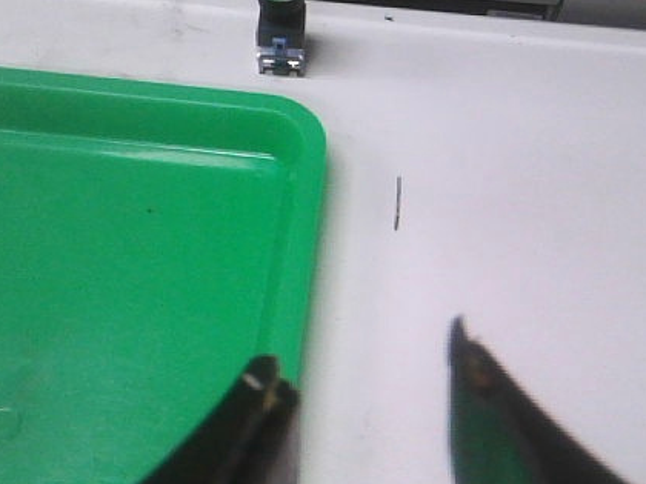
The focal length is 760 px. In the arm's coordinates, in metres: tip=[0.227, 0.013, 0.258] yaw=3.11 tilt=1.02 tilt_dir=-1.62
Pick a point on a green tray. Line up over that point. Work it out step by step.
Green tray: pixel (99, 249)
Where the gripper would land: below the picture
Offset right in the picture: about -0.136 m
Offset up in the picture: about 0.180 m
Picture right, in the arm's axes = (cos(yaw), sin(yaw)) = (cos(3.11), sin(3.11)) = (-1.000, 0.032)
Picture up, in the arm's axes = (-sin(yaw), cos(yaw)) = (-0.032, -1.000)
Move = offset right * picture right + offset up * picture up = -0.136 * (-1.000, 0.032) + 0.180 * (-0.032, -1.000) = (0.130, -0.184) m
Goal = tip + move = (0.227, 0.013) + (0.130, -0.184) = (0.357, -0.171) m
Length of the move = sqrt(0.130^2 + (-0.184)^2) = 0.225 m
Already lined up (within 0.02 m)? 0.225 >= 0.02, so no
